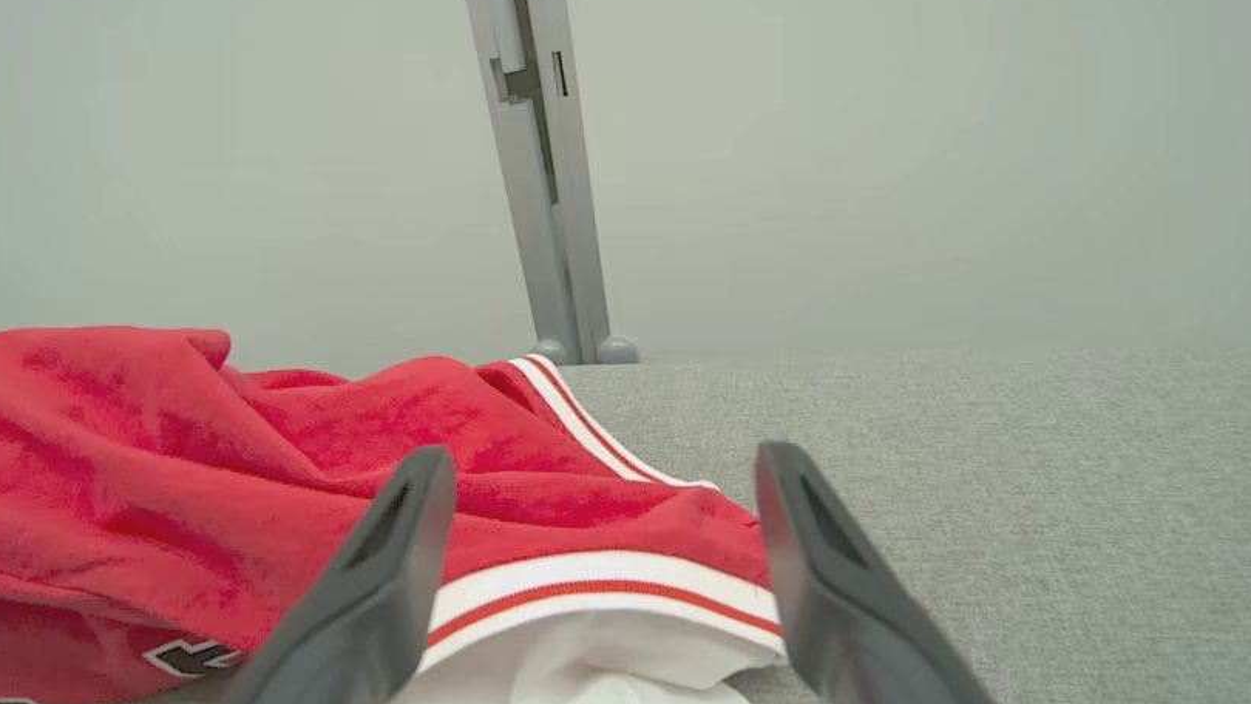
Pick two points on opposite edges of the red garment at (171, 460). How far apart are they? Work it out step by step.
True size ≈ 10.8 cm
Edge pixels: (161, 331), (190, 674)
Apparent size = √((190 - 161)² + (674 - 331)²) = 344 px
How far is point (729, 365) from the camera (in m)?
0.408
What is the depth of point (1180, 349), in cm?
35.6
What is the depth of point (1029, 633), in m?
0.223
